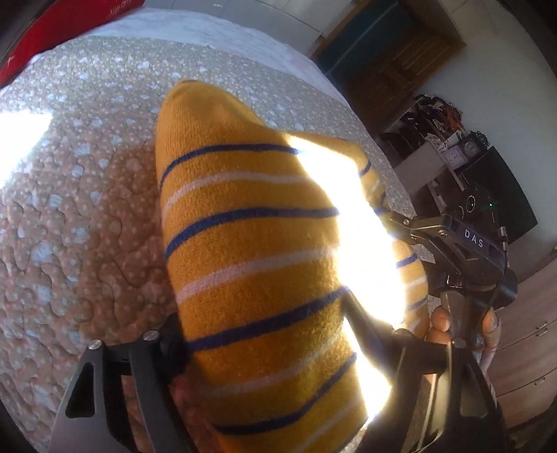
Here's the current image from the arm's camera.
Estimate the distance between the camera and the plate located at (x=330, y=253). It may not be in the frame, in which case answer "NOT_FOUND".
NOT_FOUND
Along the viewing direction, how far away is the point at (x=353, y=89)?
Around 232.8 centimeters.
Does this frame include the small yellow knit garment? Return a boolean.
True
